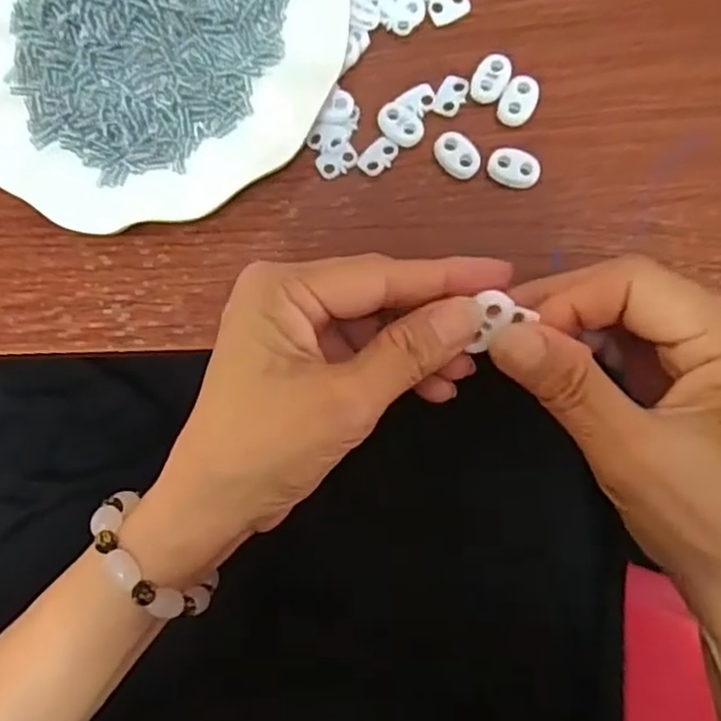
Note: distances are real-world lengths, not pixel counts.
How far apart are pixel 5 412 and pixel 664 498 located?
361mm

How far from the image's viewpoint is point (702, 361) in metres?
0.228

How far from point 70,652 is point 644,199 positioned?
1.002 feet

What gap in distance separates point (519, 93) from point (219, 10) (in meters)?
0.142

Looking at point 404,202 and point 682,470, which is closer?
point 682,470

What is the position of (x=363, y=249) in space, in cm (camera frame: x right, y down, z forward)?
(-0.1, -5.1, 32.8)

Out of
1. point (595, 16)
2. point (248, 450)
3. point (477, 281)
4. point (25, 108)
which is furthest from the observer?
point (595, 16)

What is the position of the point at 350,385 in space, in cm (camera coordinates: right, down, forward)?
(-0.4, 0.8, 20.8)

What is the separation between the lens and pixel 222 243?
0.315m

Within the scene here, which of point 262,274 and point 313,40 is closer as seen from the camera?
point 262,274

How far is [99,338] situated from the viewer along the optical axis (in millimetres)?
304

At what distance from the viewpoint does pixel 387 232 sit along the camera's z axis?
329 millimetres

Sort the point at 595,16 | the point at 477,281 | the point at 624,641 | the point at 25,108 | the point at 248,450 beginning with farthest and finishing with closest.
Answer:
the point at 624,641
the point at 595,16
the point at 25,108
the point at 477,281
the point at 248,450

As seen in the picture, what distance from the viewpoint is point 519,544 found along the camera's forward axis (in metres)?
0.412

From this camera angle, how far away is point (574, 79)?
334 millimetres

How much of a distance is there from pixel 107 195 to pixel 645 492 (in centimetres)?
24.2

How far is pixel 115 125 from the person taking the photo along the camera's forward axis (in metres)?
0.308

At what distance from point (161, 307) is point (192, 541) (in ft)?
0.429

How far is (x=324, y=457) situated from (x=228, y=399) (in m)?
0.038

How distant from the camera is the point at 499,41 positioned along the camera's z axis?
0.334 meters

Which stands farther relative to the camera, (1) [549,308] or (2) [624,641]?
(2) [624,641]

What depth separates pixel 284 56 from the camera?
1.044 feet

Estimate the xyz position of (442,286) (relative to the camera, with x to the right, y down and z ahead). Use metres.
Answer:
(0.025, -0.023, 0.235)
